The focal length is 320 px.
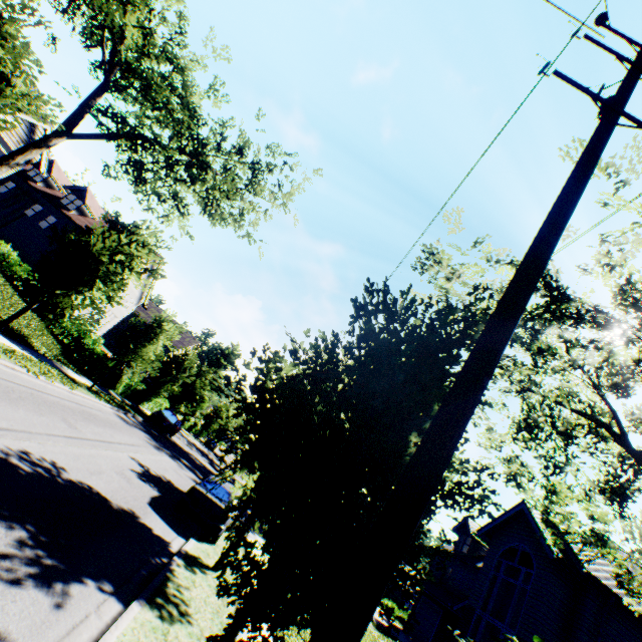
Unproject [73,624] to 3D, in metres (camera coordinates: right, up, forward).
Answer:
(-3.28, -4.03, 4.26)

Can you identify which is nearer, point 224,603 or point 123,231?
point 224,603

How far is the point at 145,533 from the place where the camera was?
8281 mm

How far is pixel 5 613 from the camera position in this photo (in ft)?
12.1

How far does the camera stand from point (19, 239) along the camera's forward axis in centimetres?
2980

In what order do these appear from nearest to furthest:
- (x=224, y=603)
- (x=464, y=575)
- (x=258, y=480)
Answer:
(x=258, y=480) < (x=224, y=603) < (x=464, y=575)

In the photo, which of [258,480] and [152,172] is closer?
[258,480]

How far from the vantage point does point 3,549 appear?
14.5 ft

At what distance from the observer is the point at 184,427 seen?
48.8 metres

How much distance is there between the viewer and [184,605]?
6.45m

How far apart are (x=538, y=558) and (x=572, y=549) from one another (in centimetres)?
143

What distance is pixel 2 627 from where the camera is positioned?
3525mm

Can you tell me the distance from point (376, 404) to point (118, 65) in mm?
21918

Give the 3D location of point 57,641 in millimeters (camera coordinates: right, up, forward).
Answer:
(-3185, -3877, 3883)

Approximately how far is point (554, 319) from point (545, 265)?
4597 millimetres

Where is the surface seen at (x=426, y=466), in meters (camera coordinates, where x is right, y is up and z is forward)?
(0.66, -0.91, 2.01)

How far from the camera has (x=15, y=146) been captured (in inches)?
853

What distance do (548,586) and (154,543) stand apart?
49.5 ft

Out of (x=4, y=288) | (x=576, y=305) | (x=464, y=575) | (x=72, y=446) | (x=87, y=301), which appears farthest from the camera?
(x=464, y=575)

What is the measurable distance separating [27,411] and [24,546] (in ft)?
19.6

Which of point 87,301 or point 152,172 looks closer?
point 87,301

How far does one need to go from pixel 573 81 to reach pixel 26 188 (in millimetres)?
44093

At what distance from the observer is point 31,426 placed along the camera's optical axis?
27.9 feet
